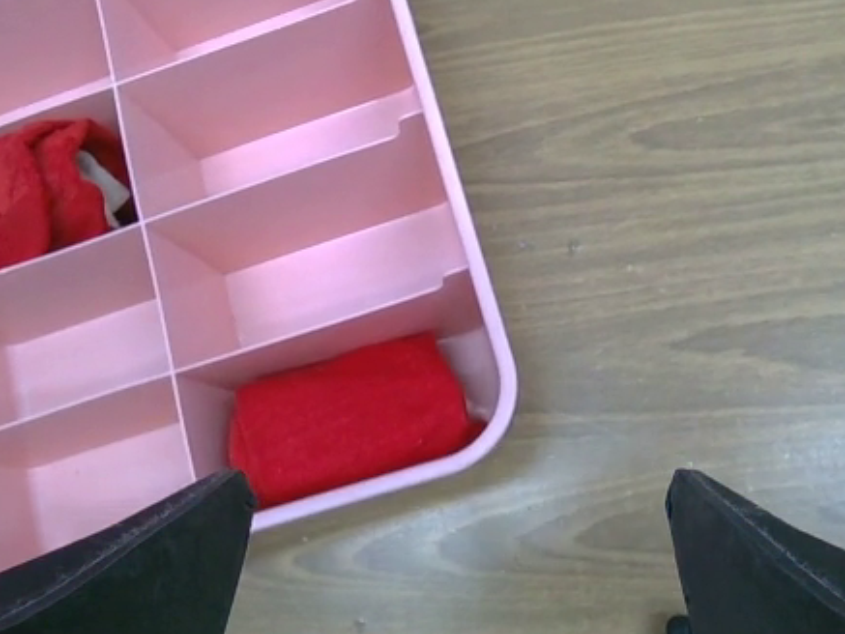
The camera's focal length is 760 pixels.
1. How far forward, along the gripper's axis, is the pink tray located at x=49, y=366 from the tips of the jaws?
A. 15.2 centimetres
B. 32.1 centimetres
A. 15.2 centimetres
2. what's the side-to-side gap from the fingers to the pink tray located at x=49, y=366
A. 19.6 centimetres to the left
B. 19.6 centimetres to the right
A. 19.6 centimetres to the left
